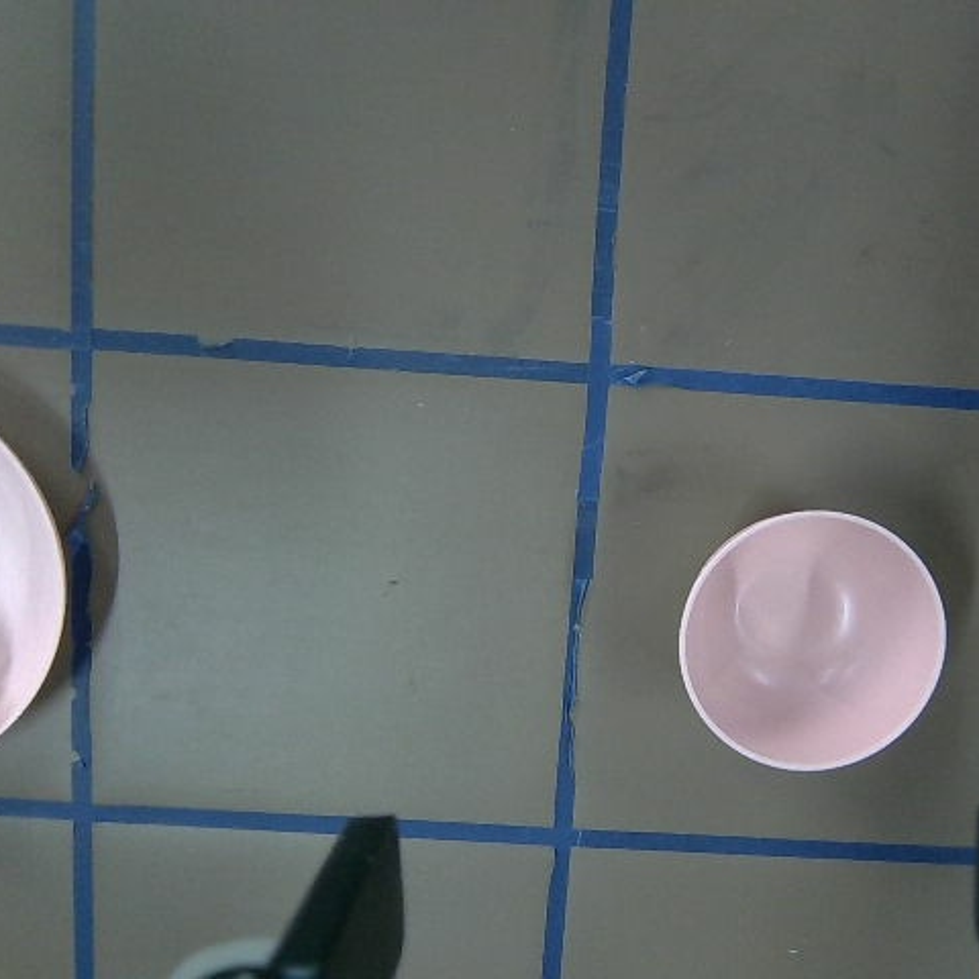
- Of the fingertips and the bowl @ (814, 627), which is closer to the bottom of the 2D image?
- the fingertips
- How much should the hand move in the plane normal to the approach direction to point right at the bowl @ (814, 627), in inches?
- 3.4 in right, 1.6 in down
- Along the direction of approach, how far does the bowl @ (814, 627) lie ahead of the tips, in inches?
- 12.2 in
